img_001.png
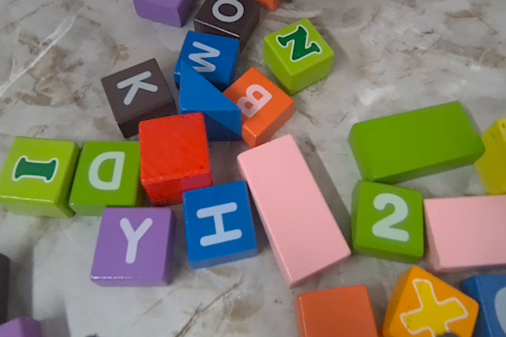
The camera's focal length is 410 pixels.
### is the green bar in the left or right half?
right

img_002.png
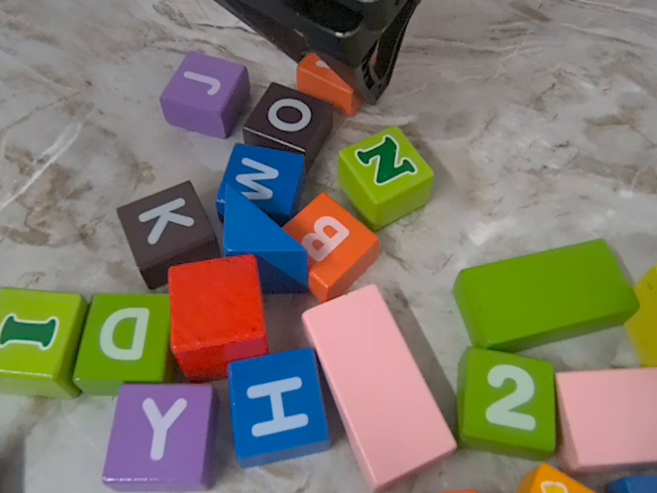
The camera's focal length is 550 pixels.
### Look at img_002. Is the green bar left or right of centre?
right

